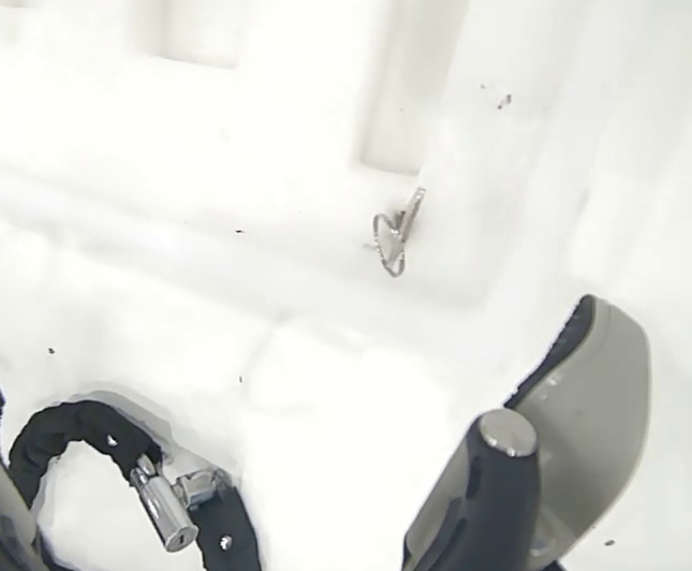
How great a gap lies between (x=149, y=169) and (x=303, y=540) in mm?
211

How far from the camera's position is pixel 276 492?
27.1 centimetres

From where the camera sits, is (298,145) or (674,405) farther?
(674,405)

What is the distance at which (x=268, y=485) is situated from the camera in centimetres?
27.2

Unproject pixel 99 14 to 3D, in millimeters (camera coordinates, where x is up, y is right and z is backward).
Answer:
(106, -96, -183)

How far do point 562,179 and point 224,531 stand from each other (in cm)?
23.5

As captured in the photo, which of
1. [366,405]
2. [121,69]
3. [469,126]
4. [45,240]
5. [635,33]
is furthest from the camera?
[45,240]

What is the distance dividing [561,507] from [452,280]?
97mm

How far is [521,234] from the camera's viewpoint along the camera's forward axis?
164 mm

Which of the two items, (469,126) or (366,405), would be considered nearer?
(469,126)

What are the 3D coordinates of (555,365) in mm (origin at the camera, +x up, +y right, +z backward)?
(-13, 34, -92)

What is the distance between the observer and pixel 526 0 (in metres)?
0.15

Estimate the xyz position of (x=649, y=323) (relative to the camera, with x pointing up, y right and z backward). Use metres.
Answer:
(-0.014, 0.107, -0.200)

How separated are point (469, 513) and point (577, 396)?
0.085 ft

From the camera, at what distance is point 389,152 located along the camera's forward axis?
0.17 metres

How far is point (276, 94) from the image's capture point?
17.6 centimetres

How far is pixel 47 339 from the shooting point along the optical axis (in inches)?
11.23

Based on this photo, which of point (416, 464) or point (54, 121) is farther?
point (416, 464)

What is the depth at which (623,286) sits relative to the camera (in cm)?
19.9

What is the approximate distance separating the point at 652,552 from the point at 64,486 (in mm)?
334

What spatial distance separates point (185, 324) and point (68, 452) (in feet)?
0.48

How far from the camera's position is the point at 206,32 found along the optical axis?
17.8 cm

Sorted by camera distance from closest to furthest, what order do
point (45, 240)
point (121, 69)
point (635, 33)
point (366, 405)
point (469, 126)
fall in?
point (635, 33) → point (469, 126) → point (121, 69) → point (366, 405) → point (45, 240)
